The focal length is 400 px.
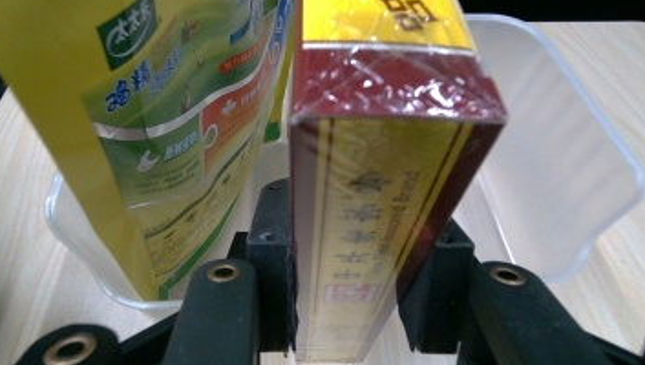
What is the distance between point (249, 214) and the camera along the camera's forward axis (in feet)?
0.812

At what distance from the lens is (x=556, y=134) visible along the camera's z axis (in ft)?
0.689

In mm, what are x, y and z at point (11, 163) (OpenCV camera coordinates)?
(-214, -13, 262)

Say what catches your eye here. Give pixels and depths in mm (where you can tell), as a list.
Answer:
- clear plastic bin [574,172]
- yellow spouted pouch [143,99]: 94 mm

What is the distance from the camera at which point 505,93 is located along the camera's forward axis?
247 mm

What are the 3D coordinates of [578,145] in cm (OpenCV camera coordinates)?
(12.3, -1.8, 19.6)

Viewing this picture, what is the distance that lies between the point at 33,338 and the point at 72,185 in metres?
0.165

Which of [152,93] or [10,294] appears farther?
[10,294]

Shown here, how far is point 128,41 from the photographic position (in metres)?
0.080

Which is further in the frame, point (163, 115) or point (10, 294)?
point (10, 294)

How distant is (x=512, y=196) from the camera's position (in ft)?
0.812

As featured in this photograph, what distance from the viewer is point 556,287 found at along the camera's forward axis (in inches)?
9.28

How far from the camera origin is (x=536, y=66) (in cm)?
22.3

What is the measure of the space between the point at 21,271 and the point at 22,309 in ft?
0.080

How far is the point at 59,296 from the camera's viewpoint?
0.211 m

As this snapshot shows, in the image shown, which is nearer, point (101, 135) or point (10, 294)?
point (101, 135)

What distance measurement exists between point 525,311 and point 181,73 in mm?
94

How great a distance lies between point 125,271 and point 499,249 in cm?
20.8
